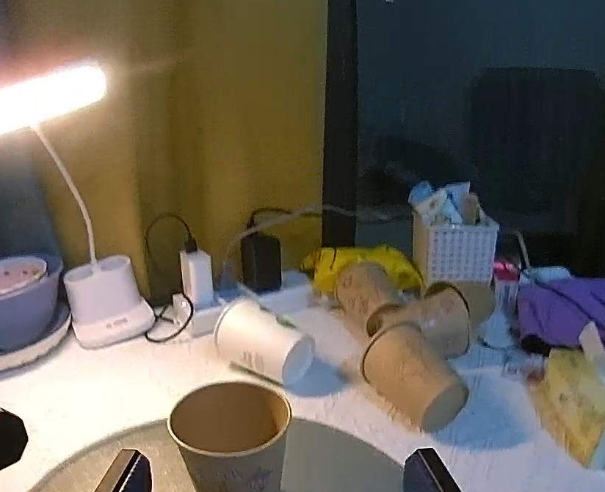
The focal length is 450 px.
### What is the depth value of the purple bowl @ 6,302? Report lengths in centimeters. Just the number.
41.2

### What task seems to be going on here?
The gripper seems to be gathering or stacking the paper cups on the table.

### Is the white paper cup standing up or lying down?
The white paper cup is lying on its side.

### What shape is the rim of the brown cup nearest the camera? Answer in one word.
Round

